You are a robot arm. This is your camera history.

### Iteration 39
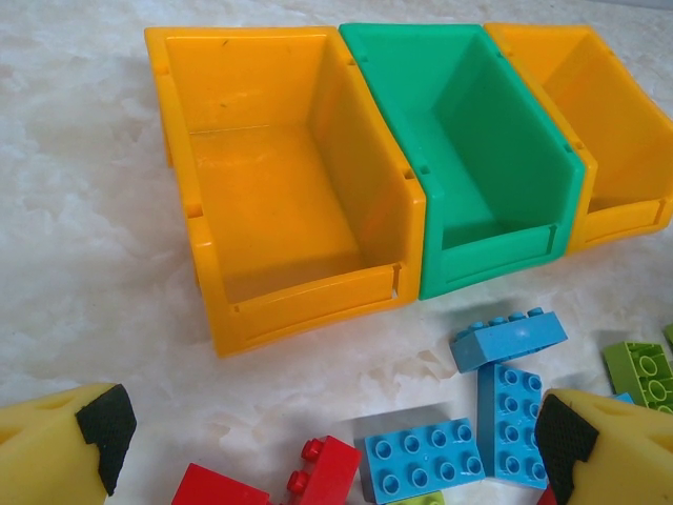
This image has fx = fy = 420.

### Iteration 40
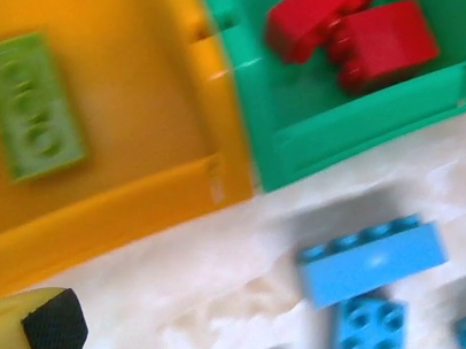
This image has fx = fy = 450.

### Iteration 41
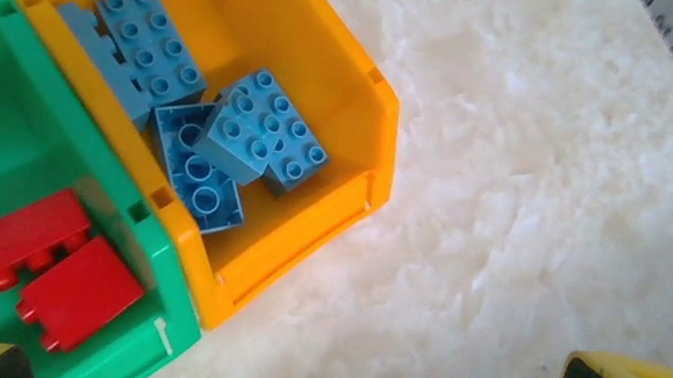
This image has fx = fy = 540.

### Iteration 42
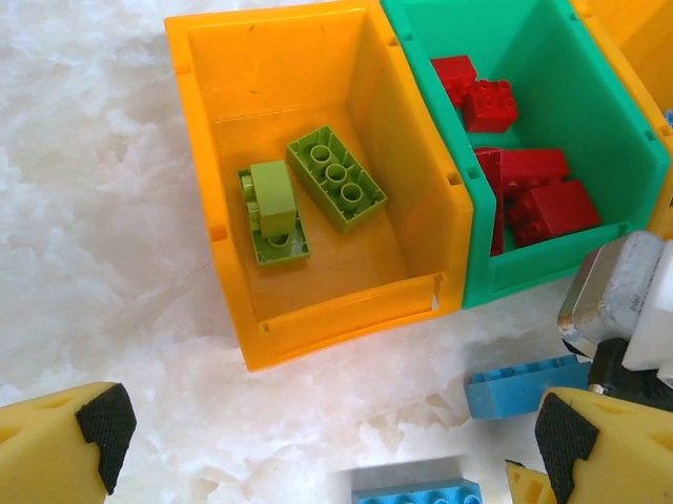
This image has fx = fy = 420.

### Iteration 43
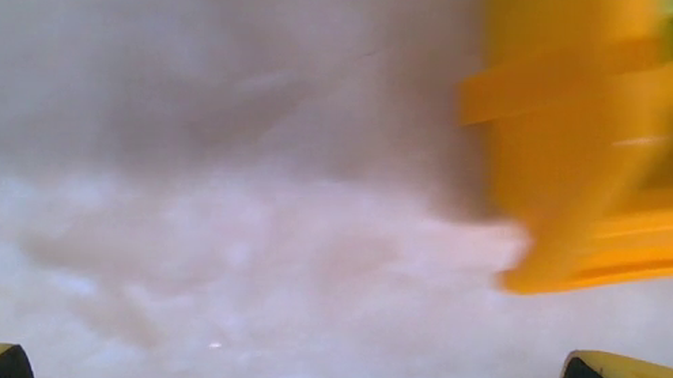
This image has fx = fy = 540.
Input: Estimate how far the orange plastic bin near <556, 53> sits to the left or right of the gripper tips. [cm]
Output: Right by 5.8 cm
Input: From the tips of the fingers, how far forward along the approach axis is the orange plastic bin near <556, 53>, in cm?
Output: 4.8 cm
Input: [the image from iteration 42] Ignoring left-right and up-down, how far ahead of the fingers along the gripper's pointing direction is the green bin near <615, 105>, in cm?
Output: 17.8 cm
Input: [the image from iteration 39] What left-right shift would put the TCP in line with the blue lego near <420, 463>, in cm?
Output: Right by 4.7 cm
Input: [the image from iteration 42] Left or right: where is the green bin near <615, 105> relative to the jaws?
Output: Right
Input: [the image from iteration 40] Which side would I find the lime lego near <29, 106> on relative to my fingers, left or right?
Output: Left
